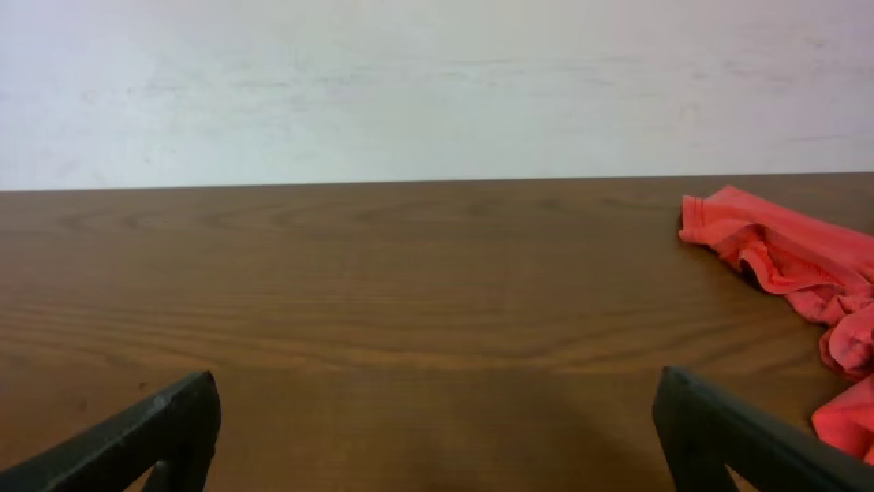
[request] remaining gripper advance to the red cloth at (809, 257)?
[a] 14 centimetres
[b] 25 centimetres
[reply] b
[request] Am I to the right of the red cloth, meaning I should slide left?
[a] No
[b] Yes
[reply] a
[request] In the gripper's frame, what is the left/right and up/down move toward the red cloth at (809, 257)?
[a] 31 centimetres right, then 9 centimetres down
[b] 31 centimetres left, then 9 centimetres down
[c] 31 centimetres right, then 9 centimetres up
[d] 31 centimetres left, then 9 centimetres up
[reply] a
